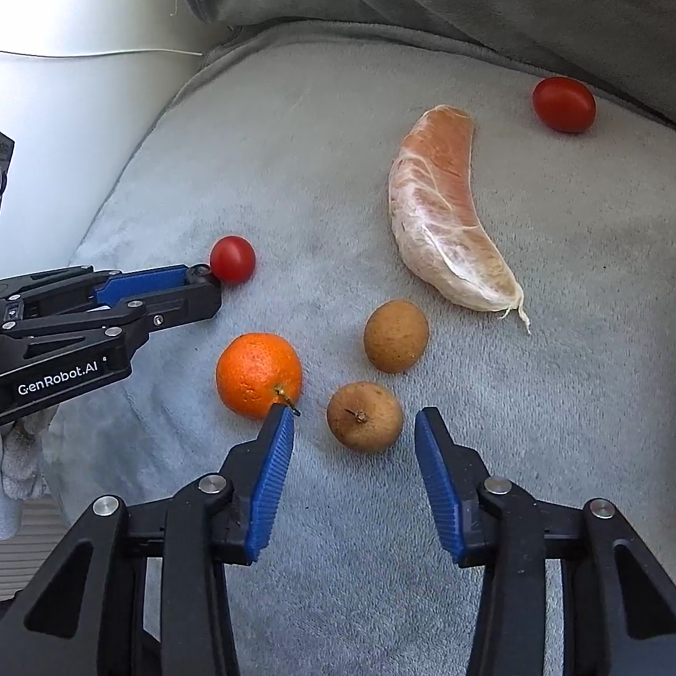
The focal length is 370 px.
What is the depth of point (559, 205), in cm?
13.7
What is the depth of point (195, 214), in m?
0.218
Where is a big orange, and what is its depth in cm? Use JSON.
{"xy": [260, 369], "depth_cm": 13.6}
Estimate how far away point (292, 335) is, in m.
0.167
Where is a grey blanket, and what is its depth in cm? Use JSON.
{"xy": [352, 615], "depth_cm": 11.7}
